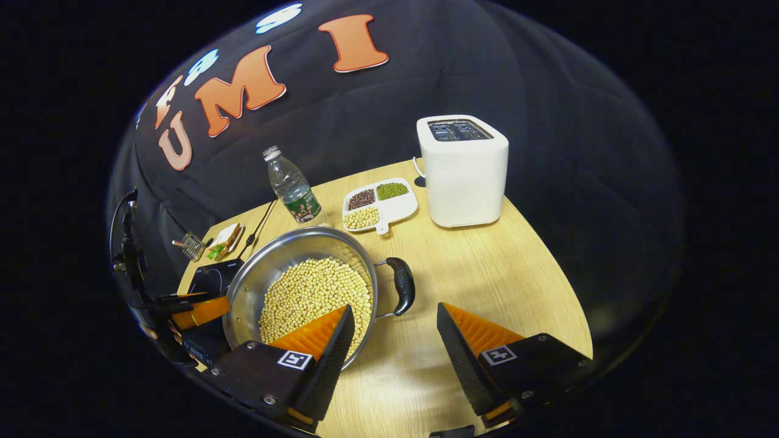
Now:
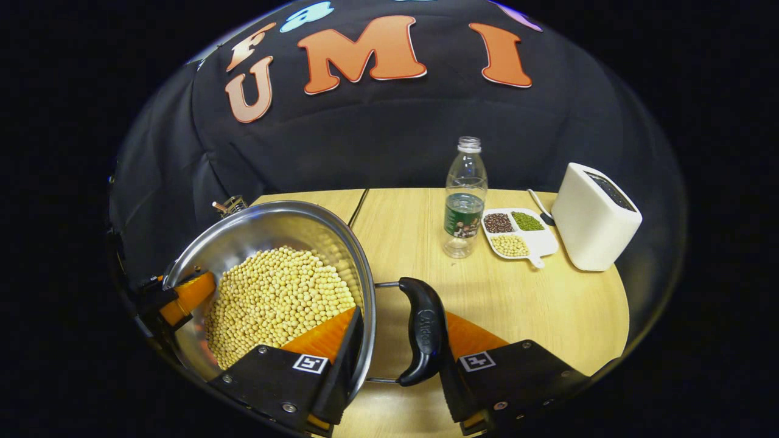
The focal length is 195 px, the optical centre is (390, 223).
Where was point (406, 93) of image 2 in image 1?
[279, 111]
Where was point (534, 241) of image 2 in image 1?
[388, 208]
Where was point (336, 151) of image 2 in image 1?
[247, 175]
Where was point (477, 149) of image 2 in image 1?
[276, 154]
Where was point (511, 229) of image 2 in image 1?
[371, 201]
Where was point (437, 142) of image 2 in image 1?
[319, 141]
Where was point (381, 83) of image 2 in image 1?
[257, 111]
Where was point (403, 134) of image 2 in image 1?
[288, 145]
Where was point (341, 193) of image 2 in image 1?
[260, 209]
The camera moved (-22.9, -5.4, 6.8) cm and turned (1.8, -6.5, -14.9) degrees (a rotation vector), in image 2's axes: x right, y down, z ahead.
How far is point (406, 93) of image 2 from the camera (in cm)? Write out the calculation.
Same point in image 1: (279, 111)
Lens distortion: too large to triangulate
Estimated depth ≈ 41.8 cm
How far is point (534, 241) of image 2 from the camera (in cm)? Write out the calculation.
Same point in image 1: (388, 208)
Lens distortion: too large to triangulate
Estimated depth ≈ 30.3 cm
